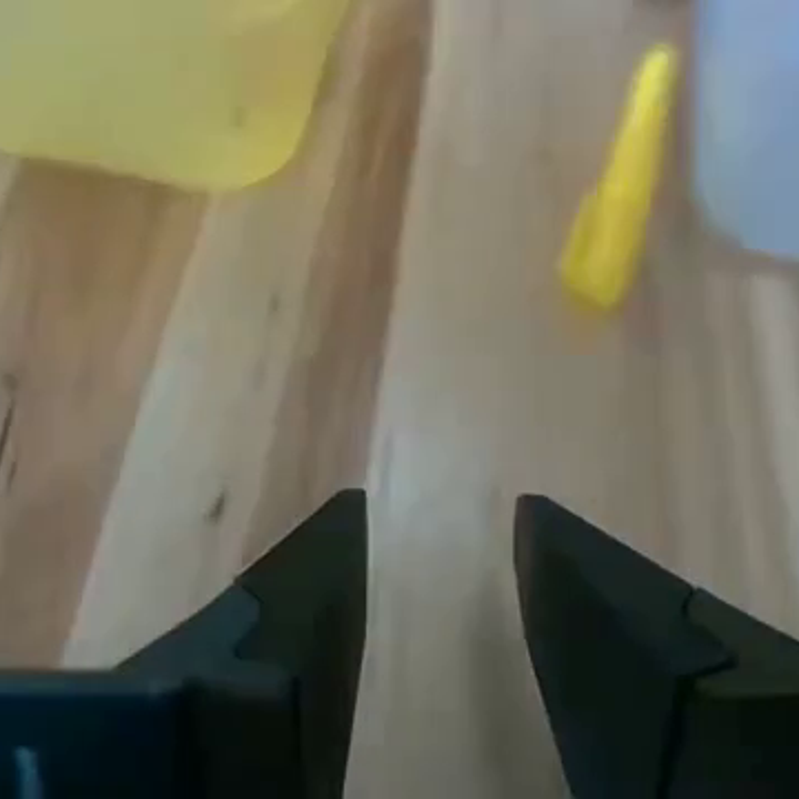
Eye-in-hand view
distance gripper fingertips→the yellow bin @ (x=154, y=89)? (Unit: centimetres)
about 9.5 centimeters
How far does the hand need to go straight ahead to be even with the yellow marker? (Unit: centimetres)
about 6.2 centimeters
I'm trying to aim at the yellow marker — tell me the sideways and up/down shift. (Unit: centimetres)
right by 3.7 centimeters, then up by 3.9 centimeters
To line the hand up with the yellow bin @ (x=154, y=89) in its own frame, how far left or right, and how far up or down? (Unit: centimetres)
left by 5.3 centimeters, then up by 6.5 centimeters
